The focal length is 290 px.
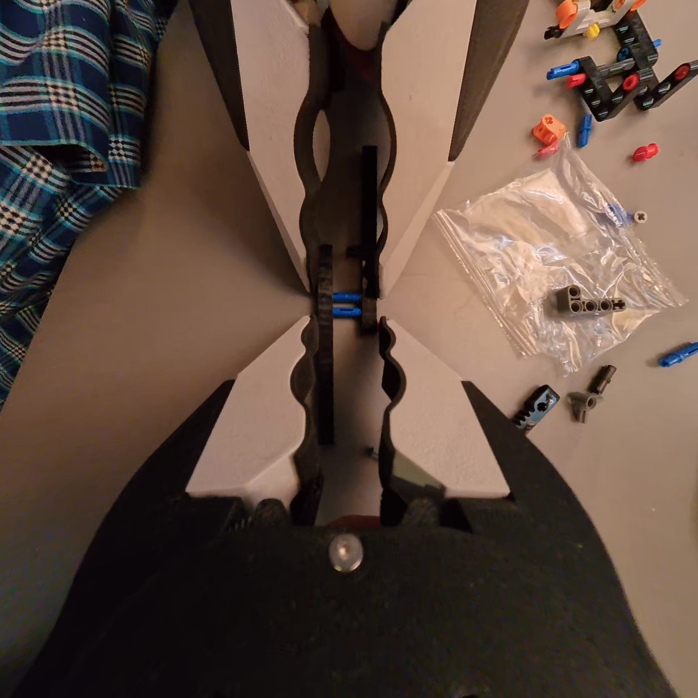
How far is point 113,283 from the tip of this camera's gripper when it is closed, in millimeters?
125

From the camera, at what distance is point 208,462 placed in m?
0.068

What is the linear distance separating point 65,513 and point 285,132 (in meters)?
0.198

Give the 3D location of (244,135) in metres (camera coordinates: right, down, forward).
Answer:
(-0.038, -0.078, 0.107)

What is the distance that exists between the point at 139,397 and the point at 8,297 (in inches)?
3.32

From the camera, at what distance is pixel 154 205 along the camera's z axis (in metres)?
0.158

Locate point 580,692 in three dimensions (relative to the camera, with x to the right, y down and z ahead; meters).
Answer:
(0.029, 0.043, 0.037)

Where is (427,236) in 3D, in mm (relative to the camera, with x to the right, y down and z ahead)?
(43, -62, 162)

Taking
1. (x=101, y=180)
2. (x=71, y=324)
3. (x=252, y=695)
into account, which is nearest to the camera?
(x=252, y=695)

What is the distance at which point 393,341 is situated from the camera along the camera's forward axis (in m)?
0.114

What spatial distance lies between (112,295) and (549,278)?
233mm

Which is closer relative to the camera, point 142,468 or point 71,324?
point 142,468

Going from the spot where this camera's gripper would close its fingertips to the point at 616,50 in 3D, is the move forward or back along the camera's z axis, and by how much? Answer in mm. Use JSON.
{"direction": "forward", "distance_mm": 22}

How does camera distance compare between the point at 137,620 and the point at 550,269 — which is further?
the point at 550,269

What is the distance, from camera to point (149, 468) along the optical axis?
6.7cm

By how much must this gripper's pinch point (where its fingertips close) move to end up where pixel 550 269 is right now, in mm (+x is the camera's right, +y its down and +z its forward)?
(110, -29, 8)

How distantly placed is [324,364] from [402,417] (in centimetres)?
7.7

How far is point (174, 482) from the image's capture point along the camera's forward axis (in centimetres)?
6.4

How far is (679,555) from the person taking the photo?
0.148 m

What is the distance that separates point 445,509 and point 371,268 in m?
0.120

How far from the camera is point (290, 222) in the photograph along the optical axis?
0.123m

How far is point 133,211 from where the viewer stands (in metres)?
0.157

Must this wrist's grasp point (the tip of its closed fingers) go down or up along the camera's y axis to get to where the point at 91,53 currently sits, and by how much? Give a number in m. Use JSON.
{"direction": "up", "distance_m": 0.086}

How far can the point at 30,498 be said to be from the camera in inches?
5.58

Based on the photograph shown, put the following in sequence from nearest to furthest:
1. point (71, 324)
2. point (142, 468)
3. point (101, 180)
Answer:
point (142, 468), point (101, 180), point (71, 324)

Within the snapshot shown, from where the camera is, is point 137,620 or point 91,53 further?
point 91,53
